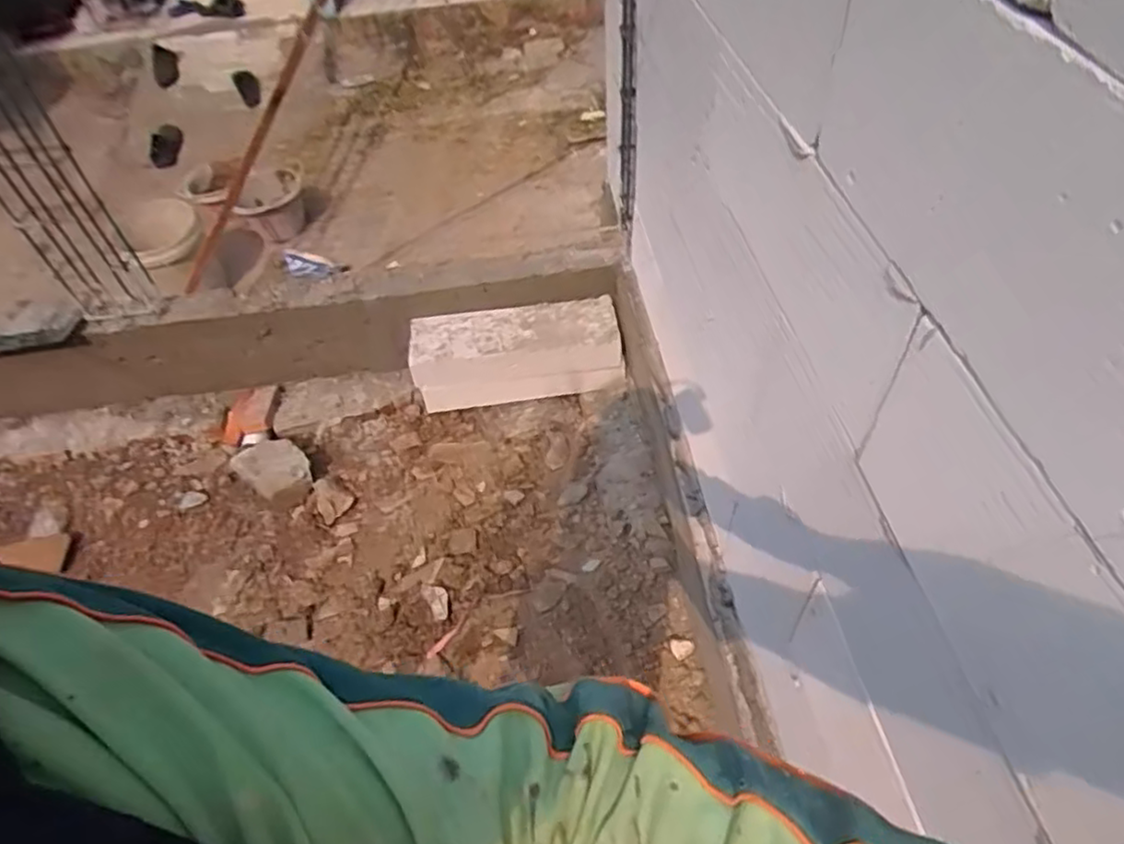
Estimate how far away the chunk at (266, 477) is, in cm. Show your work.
Opposite edges: (240, 450), (301, 502)
Physical size ≈ 20.1 cm
Apparent size = √((301 - 240)² + (502 - 450)²) = 80 px
Focal length ≈ 690 px
Distance from the camera = focal length × physical size / apparent size = 690 × 20.1 / 80 = 173.4 cm
